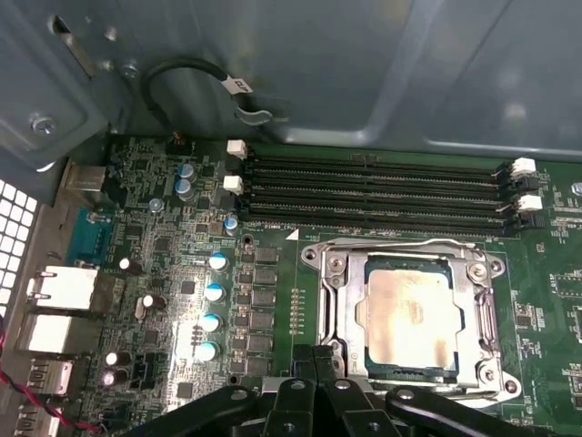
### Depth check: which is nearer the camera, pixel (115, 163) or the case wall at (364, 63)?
case wall at (364, 63)

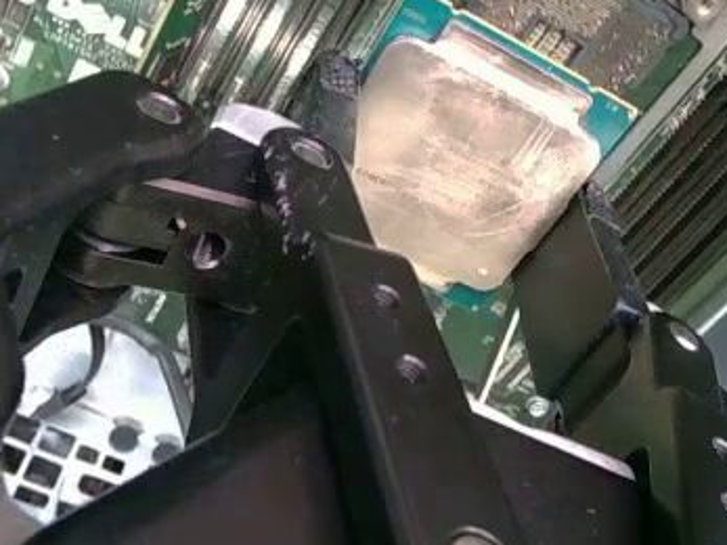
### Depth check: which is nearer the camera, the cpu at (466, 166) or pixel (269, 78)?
cpu at (466, 166)

